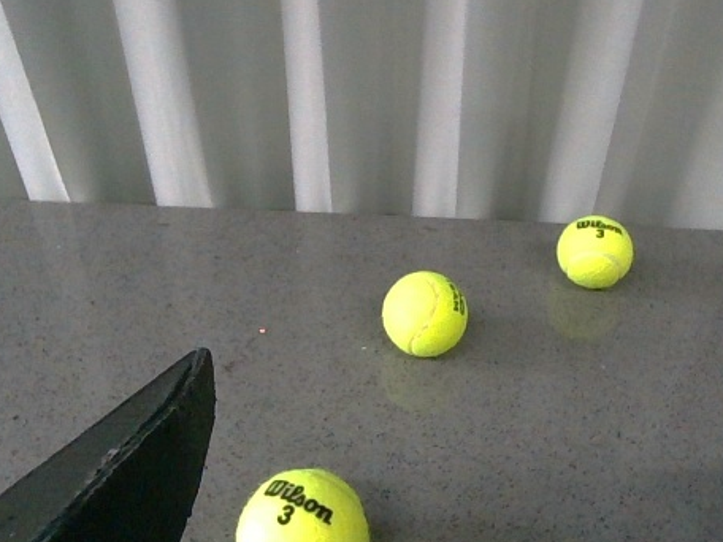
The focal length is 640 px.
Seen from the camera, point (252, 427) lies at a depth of 18 in.
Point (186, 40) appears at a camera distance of 24 in.
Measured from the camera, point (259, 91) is 26 in away.
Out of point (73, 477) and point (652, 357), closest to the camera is point (73, 477).
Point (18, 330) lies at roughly 21 in from the camera.
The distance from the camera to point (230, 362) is 20 in.
